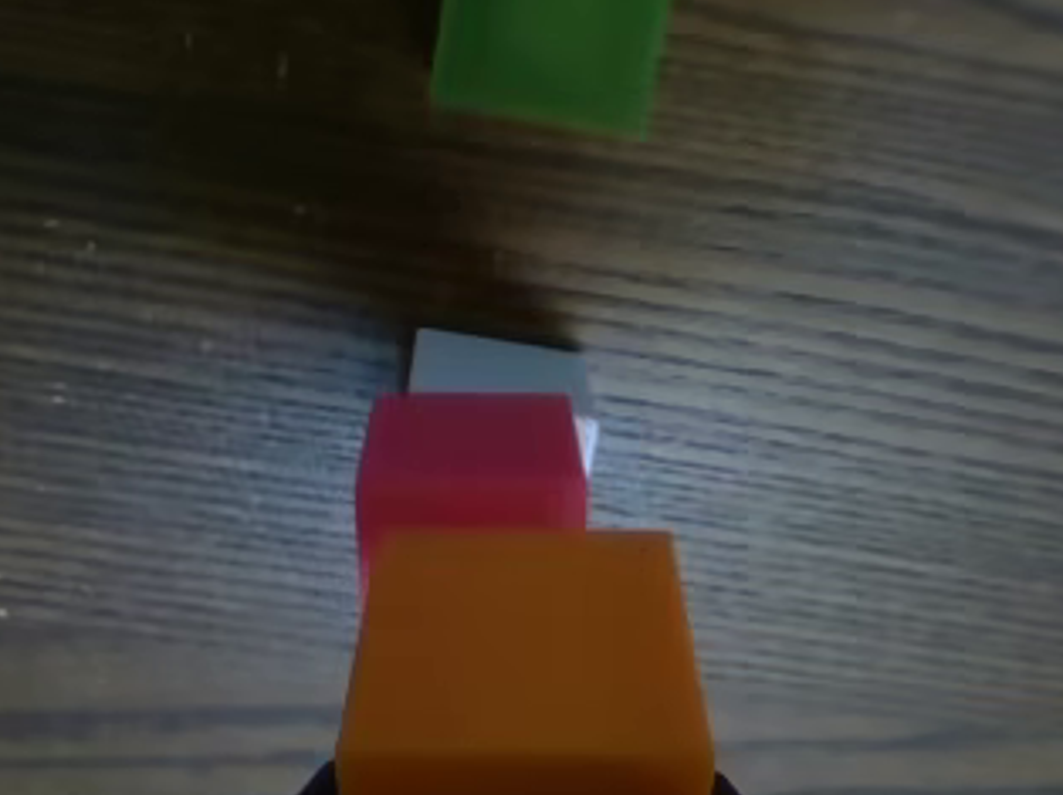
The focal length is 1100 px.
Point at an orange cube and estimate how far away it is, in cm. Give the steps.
Position in the image: (526, 732)
Edges: (340, 757), (712, 757)
Size in the image = 712 − 340 = 372 px
Real size ≈ 2.6 cm
Distance from the camera = focal length × real size / size in the image = 1100 × 2.6 / 372 = 7.7 cm
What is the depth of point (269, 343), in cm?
16.9
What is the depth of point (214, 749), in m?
0.20
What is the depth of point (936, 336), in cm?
17.2
